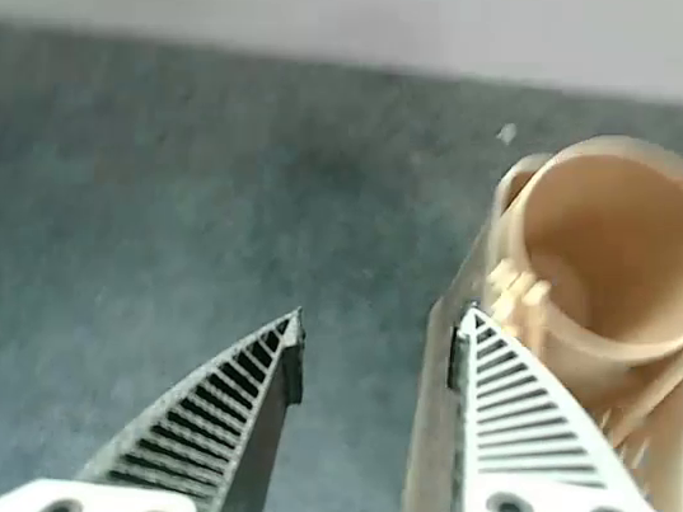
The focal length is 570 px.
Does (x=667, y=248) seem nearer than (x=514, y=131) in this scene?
Yes

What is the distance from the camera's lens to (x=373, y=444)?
346 mm

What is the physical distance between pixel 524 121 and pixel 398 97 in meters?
0.098

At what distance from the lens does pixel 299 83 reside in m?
0.448

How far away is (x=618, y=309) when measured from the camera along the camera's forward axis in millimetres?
247

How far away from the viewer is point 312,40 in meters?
0.448

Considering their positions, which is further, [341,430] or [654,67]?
[654,67]

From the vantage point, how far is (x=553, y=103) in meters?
0.455

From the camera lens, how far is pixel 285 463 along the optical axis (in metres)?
0.340

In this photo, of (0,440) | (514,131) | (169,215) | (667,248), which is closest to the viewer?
(667,248)

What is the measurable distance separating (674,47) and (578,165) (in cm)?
28.3

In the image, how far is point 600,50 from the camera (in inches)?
17.01

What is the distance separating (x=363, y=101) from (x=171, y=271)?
195mm

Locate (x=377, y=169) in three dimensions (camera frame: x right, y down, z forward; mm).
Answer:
(26, -63, 420)

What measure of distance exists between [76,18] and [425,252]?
1.092 feet

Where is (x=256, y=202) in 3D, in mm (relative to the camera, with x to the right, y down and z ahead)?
(-61, -38, 405)

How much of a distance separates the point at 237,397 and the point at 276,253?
288 millimetres

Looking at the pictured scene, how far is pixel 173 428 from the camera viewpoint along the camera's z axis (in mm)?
94

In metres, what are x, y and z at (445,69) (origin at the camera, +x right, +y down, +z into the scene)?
(0.083, -0.149, 0.459)

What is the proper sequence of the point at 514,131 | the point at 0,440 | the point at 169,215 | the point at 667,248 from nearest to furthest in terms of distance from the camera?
the point at 667,248 < the point at 0,440 < the point at 169,215 < the point at 514,131

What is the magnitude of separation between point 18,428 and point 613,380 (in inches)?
12.71

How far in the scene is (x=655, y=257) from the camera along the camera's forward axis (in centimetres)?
22.9

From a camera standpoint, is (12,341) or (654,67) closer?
(12,341)
